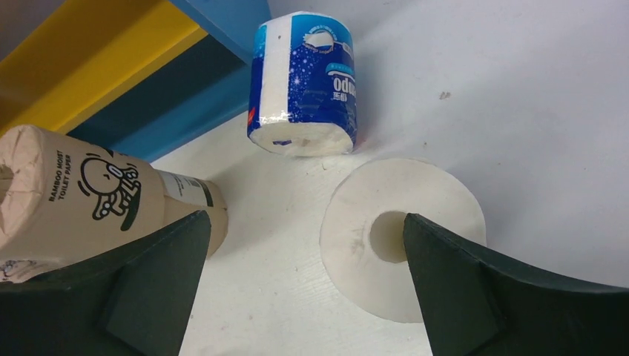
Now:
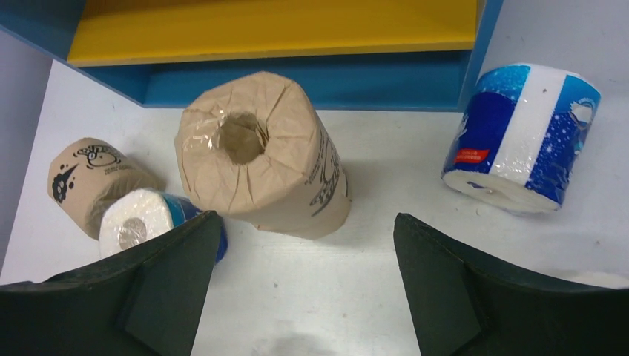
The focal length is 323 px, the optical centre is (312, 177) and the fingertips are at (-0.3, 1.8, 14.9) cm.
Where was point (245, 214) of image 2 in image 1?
[10, 247]
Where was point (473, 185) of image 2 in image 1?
[279, 143]
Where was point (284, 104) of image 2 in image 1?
[19, 145]
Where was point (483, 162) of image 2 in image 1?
[253, 118]
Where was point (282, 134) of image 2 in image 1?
[17, 168]
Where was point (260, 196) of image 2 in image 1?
[10, 226]
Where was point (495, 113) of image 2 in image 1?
[256, 73]
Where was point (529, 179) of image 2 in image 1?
[289, 114]
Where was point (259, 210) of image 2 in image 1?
[16, 238]
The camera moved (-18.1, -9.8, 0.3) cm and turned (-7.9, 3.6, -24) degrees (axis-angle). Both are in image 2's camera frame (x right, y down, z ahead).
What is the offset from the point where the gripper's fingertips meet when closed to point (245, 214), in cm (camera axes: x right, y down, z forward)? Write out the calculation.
Same point in image 1: (10, 247)
Lens distortion: small
With the camera's turn undone = (10, 247) rotated by (7.9, -3.6, 24) degrees = (-26, 64)
Shift in x = -26 − 245 = -271 px
Pixels from centre = -26 − 312 = -338 px
Depth = (focal length × move right − pixels from centre × move ahead) ÷ shift = (323 × (-18.1) − (-338) × 0.3) ÷ (-271) = (-5846.3 − (-101.4)) ÷ (-271) = -5744.9 ÷ (-271) = 21.2 cm
Right of the camera = (x − centre x) × depth ÷ focal length = (245 − 312) × 21.2 ÷ 323 = -4.4 cm
Down from the camera = (y − centre y) × depth ÷ focal length = (214 − 177) × 21.2 ÷ 323 = 2.4 cm
From the fingertips = (right, down, depth) − fingertips = (-4.4, 2.4, 21.2) − (-0.3, 1.8, 14.9) = (-4.1, 0.6, 6.3) cm
Between the fingers? no
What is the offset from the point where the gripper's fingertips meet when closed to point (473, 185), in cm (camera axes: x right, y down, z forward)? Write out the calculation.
Same point in image 1: (279, 143)
Lens distortion: small
With the camera's turn undone = (279, 143) rotated by (7.9, -3.6, 24) degrees = (284, 83)
Shift in x = 284 − 473 = -189 px
Pixels from centre = 284 − 312 = -28 px
Depth = (focal length × move right − pixels from centre × move ahead) ÷ shift = (323 × (-18.1) − (-28) × 0.3) ÷ (-189) = (-5846.3 − (-8.4)) ÷ (-189) = -5837.9 ÷ (-189) = 30.9 cm
Right of the camera ≈ 15.6 cm
Down from the camera ≈ 0.7 cm
From the fingertips = (right, down, depth) − fingertips = (15.6, 0.7, 30.9) − (-0.3, 1.8, 14.9) = (15.9, -1.1, 16.0) cm
Between the fingers? no
